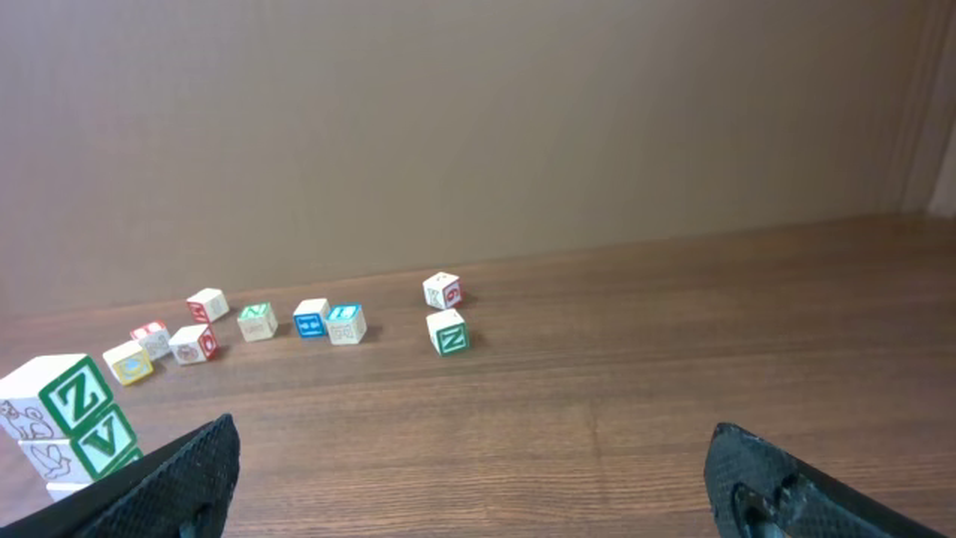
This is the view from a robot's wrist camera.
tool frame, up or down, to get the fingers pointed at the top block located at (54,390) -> It's down in the gripper's frame.
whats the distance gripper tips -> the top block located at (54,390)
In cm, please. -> It measures 23.5cm.
